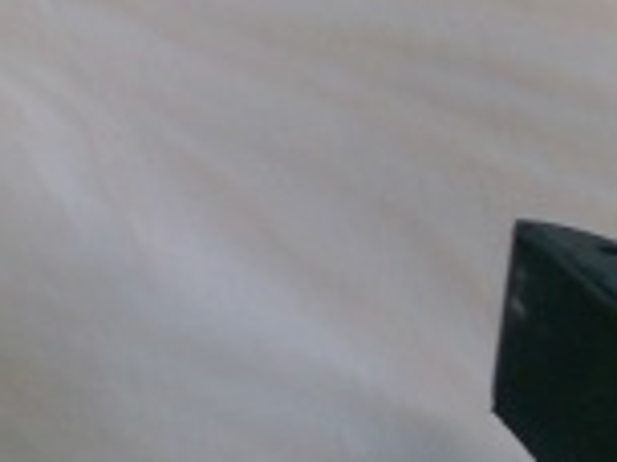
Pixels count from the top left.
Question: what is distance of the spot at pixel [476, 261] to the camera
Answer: The distance between the camera and the spot at pixel [476, 261] comes out to 16 cm.

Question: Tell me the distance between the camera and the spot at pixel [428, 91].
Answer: The camera depth at the spot at pixel [428, 91] is 17 cm.

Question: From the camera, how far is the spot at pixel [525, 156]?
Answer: Seen from the camera, the spot at pixel [525, 156] lies at a depth of 17 cm.

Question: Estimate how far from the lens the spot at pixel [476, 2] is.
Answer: The range from the camera to the spot at pixel [476, 2] is 18 cm.

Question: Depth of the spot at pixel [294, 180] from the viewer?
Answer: The image puts the spot at pixel [294, 180] at a depth of 16 cm.

